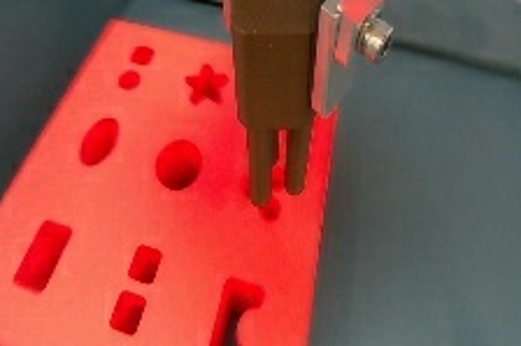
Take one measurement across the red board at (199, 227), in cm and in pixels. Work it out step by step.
Physical span ≈ 22.8 cm
Opposite edges: (2, 203), (318, 243)
Span in the image = √((318 - 2)² + (243 - 203)²) = 319 px
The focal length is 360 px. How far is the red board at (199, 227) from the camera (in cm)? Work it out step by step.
Depth = focal length · physical span / span in the image = 360 · 22.8 / 319 = 25.7 cm
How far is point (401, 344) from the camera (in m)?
0.266
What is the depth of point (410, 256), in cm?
29.9
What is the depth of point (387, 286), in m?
0.287
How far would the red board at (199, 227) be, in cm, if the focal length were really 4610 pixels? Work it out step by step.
Depth = focal length · physical span / span in the image = 4610 · 22.8 / 319 = 329.5 cm
